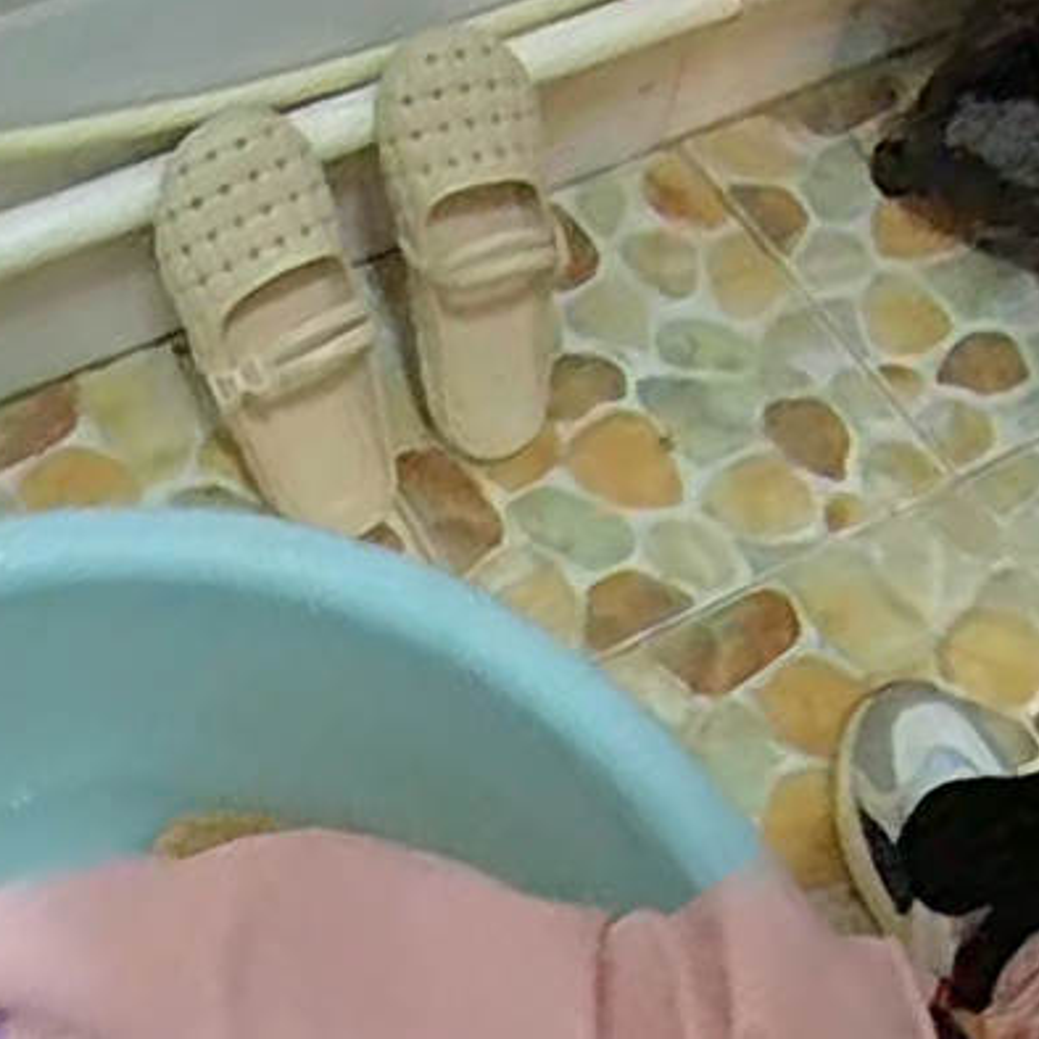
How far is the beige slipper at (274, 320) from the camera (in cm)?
80.6
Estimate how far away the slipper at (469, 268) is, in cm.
83.9
